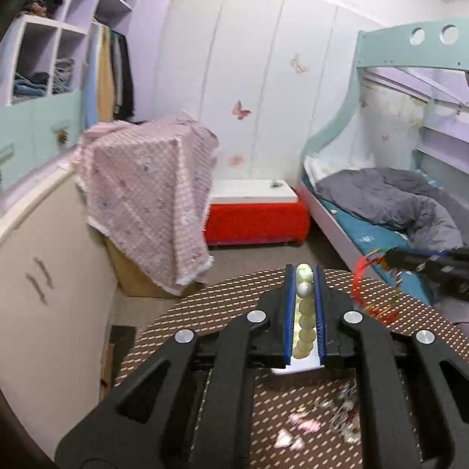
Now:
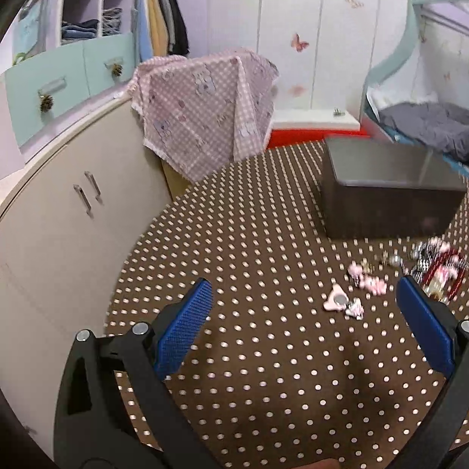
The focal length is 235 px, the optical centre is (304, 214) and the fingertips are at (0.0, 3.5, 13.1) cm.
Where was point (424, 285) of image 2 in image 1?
[348, 422]
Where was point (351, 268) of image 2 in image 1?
[292, 417]
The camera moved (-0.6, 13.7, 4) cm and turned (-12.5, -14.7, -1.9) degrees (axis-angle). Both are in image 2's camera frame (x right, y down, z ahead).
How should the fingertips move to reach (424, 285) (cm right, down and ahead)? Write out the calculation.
Match in image 1: (348, 422)
Lens distortion: too large to triangulate
Depth ≈ 17.6 cm
Right of the camera ≈ 10.3 cm
Down from the camera ≈ 6.1 cm
Offset = (right, down, depth) - fingertips = (10.3, 6.1, 17.6) - (0.0, 3.5, 13.1) = (10.3, 2.6, 4.5) cm
Is that point where the fingertips would close? no
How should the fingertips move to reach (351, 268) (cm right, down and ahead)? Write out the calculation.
Match in image 1: (292, 417)
Lens distortion: too large to triangulate
Depth ≈ 19.5 cm
Right of the camera ≈ 4.1 cm
Down from the camera ≈ 4.6 cm
Offset = (right, down, depth) - fingertips = (4.1, 4.6, 19.5) - (0.0, 3.5, 13.1) = (4.1, 1.1, 6.4) cm
Is that point where the fingertips would close? no
